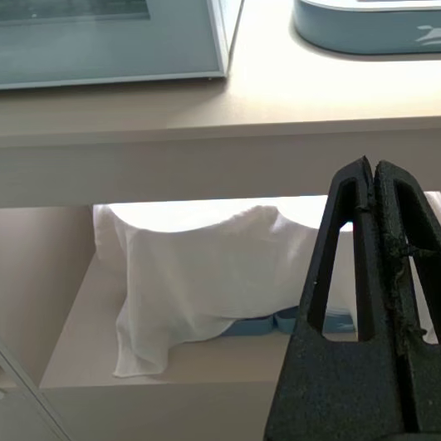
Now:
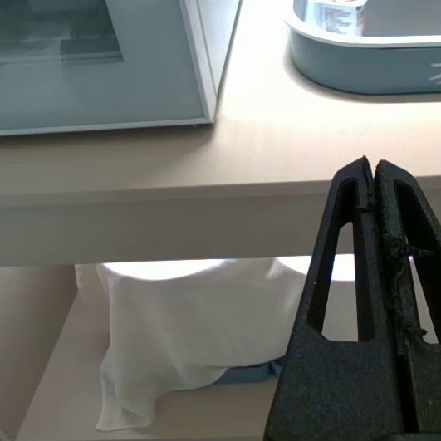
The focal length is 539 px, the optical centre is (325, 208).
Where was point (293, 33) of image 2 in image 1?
[296, 2]
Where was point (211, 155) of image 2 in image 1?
[225, 103]
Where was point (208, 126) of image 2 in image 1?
[222, 79]
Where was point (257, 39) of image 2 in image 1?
[263, 11]
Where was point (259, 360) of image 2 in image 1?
[264, 312]
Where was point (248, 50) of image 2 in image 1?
[255, 19]
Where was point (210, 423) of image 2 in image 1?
[218, 370]
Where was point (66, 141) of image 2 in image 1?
[97, 93]
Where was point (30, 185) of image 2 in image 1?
[68, 127]
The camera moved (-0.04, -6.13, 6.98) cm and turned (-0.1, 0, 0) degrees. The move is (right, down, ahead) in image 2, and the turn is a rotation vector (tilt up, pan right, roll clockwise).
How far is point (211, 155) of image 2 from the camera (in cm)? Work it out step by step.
Match in image 1: (225, 103)
Lens distortion: small
With the camera's turn undone = (225, 103) rotated by (0.1, 0, 0) degrees = (225, 102)
Parallax in y = 102 - 155 = -53 px
Pixels from centre = 102 - 208 = -106 px
Depth = (focal length × move down - pixels from centre × move ahead) / parallax = (539 × (-6.13) - (-106) × 6.98) / (-53) = (-3304.07 - (-739.88)) / (-53) = -2564.19 / (-53) = 48.4 cm
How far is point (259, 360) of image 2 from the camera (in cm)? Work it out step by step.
Match in image 1: (264, 312)
Lens distortion: small
With the camera's turn undone = (264, 312) rotated by (0.1, 0, 0) degrees = (264, 311)
Parallax in y = 311 - 360 = -49 px
Pixels from centre = 311 - 208 = 103 px
Depth = (focal length × move down - pixels from centre × move ahead) / parallax = (539 × (-6.13) - 103 × 6.98) / (-49) = (-3304.07 - 718.94) / (-49) = -4023.01 / (-49) = 82.1 cm
